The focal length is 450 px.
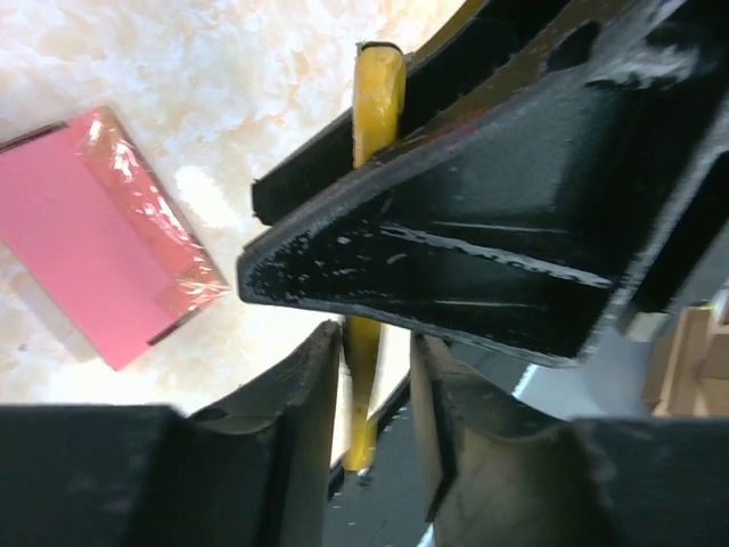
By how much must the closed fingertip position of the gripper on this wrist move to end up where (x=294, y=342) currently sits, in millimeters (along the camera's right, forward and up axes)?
(-60, 198, -34)

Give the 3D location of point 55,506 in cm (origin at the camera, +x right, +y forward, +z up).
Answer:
(-2.1, 3.0, -1.6)

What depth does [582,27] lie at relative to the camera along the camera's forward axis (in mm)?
68

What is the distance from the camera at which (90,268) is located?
0.24 meters

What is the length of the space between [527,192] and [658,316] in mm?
40

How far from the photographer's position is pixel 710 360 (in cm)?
72.7

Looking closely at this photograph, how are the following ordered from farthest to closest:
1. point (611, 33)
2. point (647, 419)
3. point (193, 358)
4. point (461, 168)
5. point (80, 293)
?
point (193, 358) → point (80, 293) → point (461, 168) → point (611, 33) → point (647, 419)

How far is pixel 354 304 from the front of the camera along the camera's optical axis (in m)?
0.10

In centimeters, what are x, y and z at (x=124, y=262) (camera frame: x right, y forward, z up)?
(-13.9, 25.0, 0.7)

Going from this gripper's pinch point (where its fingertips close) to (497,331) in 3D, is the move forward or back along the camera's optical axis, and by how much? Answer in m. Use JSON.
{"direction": "back", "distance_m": 0.047}

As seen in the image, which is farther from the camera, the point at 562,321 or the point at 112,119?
the point at 112,119

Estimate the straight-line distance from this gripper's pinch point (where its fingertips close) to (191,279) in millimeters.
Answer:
167

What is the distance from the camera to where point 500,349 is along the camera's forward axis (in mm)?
101

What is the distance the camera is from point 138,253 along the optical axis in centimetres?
25.5

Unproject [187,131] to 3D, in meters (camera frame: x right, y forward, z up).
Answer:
(-0.123, 0.297, 0.096)

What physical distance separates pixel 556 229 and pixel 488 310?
24 millimetres

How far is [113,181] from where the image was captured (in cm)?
24.7

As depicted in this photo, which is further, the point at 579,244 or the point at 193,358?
the point at 193,358

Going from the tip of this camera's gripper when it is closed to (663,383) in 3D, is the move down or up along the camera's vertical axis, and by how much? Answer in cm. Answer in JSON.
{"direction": "down", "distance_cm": 16.2}

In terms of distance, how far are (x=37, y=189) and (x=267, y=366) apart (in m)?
0.18

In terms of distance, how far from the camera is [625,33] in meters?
0.06

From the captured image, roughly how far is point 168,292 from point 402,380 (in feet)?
0.77

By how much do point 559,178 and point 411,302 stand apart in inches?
1.62

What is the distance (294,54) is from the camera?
1.140 feet

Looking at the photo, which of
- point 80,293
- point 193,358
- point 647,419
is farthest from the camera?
point 193,358

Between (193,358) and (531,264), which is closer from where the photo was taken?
(531,264)
